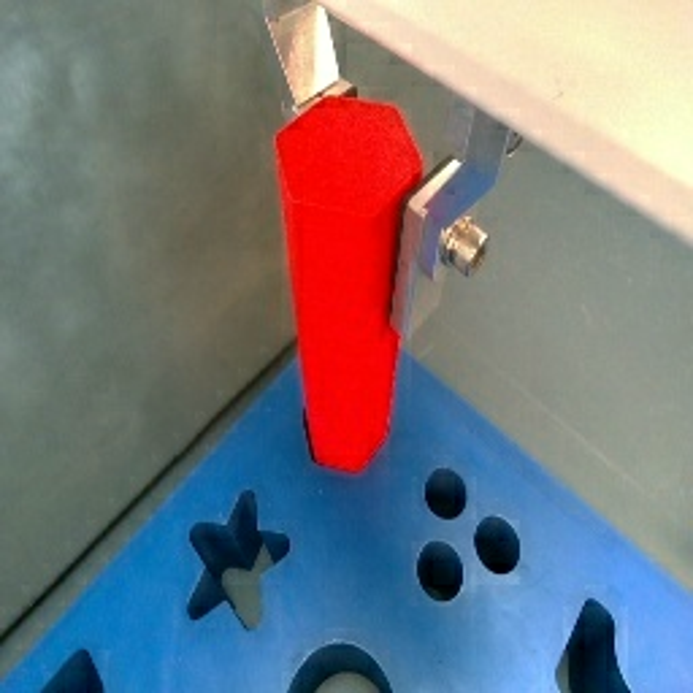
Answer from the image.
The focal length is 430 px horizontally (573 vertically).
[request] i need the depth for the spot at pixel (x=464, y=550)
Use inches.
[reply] It's about 6.8 in away.
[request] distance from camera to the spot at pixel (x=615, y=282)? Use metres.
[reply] The depth is 0.311 m.
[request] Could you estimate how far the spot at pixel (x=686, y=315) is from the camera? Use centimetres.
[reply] 29.2 cm or so.
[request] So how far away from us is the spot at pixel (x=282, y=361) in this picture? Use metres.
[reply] Maybe 0.293 m.
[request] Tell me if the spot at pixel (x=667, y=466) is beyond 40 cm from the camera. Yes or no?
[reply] No.
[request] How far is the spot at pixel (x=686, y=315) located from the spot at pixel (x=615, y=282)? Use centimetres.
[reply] They're about 4.6 cm apart.
